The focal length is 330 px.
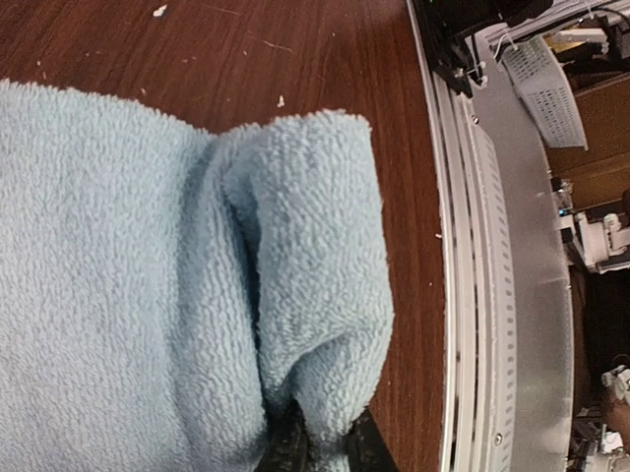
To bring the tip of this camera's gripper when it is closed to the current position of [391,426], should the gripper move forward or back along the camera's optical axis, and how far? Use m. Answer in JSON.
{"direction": "forward", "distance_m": 0.042}

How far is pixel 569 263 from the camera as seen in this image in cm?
62.1

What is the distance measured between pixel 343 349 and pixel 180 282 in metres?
0.045

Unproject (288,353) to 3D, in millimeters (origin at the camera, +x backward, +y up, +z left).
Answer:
(-80, -27, 9)

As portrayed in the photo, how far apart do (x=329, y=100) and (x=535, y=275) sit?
0.330m

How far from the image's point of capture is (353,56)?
0.174m

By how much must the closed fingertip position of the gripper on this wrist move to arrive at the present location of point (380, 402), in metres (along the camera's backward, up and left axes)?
(-0.040, -0.016, -0.024)

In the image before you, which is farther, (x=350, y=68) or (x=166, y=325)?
(x=350, y=68)

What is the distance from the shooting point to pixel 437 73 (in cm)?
25.5

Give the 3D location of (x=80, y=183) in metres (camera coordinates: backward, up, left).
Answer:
(-0.065, 0.015, 0.059)

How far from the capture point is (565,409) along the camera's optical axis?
42.1 centimetres

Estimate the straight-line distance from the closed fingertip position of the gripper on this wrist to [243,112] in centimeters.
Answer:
11.0

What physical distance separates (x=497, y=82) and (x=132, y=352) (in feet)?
1.858

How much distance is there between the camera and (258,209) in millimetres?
77

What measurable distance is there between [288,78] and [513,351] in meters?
0.268

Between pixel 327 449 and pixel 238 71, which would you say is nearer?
pixel 327 449

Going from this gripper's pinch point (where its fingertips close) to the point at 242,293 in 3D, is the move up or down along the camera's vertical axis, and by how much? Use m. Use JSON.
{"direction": "up", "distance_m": 0.041}

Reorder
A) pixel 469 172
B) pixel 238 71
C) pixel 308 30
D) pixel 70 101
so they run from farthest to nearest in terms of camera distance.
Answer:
pixel 469 172 > pixel 308 30 > pixel 238 71 > pixel 70 101

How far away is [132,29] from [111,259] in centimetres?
8.5

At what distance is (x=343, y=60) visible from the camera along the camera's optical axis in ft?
0.542

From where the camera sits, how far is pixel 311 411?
0.078 metres

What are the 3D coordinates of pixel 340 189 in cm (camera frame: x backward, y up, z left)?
(-7.4, 1.3, -0.4)

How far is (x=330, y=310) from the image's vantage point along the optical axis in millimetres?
77

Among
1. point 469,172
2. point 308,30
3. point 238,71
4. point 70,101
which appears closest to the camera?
point 70,101

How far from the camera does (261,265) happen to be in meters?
0.079

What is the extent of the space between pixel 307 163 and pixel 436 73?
0.252 meters

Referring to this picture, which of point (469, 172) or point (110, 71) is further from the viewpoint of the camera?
point (469, 172)
